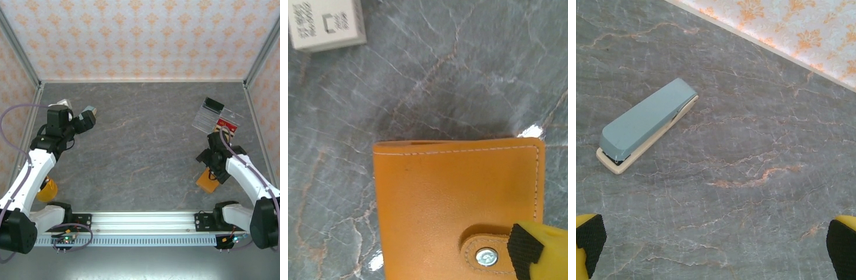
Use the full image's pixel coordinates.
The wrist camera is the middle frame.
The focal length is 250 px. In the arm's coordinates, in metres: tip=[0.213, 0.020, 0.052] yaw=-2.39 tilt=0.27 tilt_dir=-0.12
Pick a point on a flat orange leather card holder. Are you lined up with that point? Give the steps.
Flat orange leather card holder: at (460, 210)
Going straight down, the gripper lands at: (400, 209)
Offset right in the image ≈ 0.025 m
Offset up in the image ≈ 0.001 m
Image right, in the arm's axes = (cos(yaw), sin(yaw)) = (cos(-2.39), sin(-2.39)) = (-0.731, -0.683)
Image up, in the arm's axes = (-sin(yaw), cos(yaw)) = (0.683, -0.731)
Move = offset right × image right + offset up × image up = 0.025 × (-0.731, -0.683) + 0.001 × (0.683, -0.731) = (-0.018, -0.018) m
Goal = tip + move = (0.213, 0.020) + (-0.018, -0.018) = (0.195, 0.002) m
Distance to move = √((-0.018)² + (-0.018)²) = 0.025 m
Lined up (within 0.02 m)? 0.025 ≥ 0.02, so no
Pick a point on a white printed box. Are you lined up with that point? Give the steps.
White printed box: at (323, 19)
Going straight down, the gripper lands at: (400, 209)
Offset right in the image ≈ -0.035 m
Offset up in the image ≈ 0.082 m
Image right, in the arm's axes = (cos(yaw), sin(yaw)) = (cos(-2.39), sin(-2.39)) = (-0.731, -0.683)
Image up, in the arm's axes = (-sin(yaw), cos(yaw)) = (0.683, -0.731)
Move = offset right × image right + offset up × image up = -0.035 × (-0.731, -0.683) + 0.082 × (0.683, -0.731) = (0.082, -0.036) m
Goal = tip + move = (0.213, 0.020) + (0.082, -0.036) = (0.295, -0.016) m
Distance to move = √(0.082² + (-0.036)²) = 0.090 m
Lined up (within 0.02 m)? 0.090 ≥ 0.02, so no
